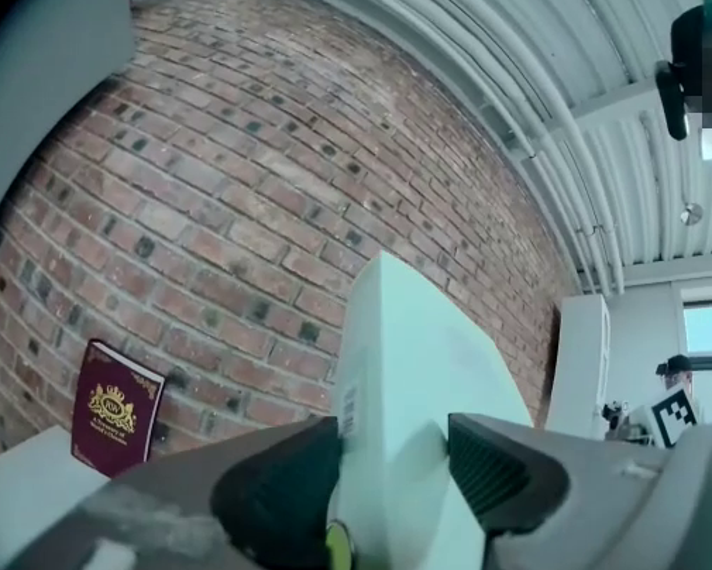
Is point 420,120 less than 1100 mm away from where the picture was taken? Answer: yep
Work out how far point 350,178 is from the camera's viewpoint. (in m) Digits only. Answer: 0.514
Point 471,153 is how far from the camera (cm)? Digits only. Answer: 80.7
